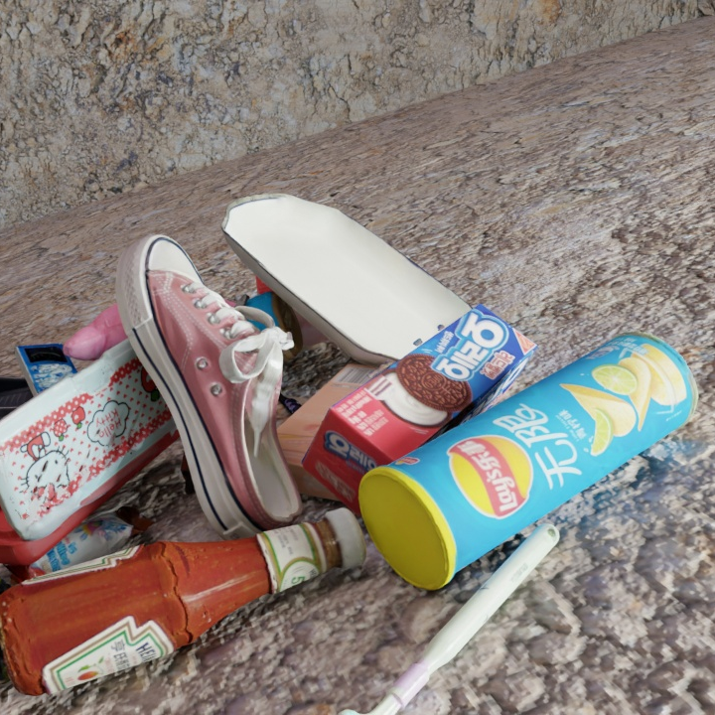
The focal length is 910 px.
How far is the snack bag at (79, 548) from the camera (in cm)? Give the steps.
Edge pixels: (12, 579), (149, 518)
Physical span across the line of sight ≈ 10.2 cm
Span in the image = √((149 − 12)² + (579 − 518)²) = 150 px
Depth = focal length × physical span ÷ span in the image = 910 × 10.2 ÷ 150 = 61.9 cm
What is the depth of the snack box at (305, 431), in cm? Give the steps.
Edge pixels: (350, 363), (305, 496)
Physical span across the line of sight ≈ 10.3 cm
Span in the image = √((350 − 305)² + (496 − 363)²) = 140 px
Depth = focal length × physical span ÷ span in the image = 910 × 10.3 ÷ 140 = 67.0 cm
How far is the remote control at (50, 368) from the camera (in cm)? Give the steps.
Edge pixels: (20, 345), (44, 390)
Physical span across the line of sight ≈ 5.0 cm
Span in the image = √((44 − 20)² + (390 − 345)²) = 51 px
Depth = focal length × physical span ÷ span in the image = 910 × 5.0 ÷ 51 = 89.2 cm
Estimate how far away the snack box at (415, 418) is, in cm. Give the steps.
Edge pixels: (318, 482), (508, 324)
Physical span across the line of sight ≈ 16.8 cm
Span in the image = √((508 − 318)² + (482 − 324)²) = 247 px
Depth = focal length × physical span ÷ span in the image = 910 × 16.8 ÷ 247 = 61.9 cm
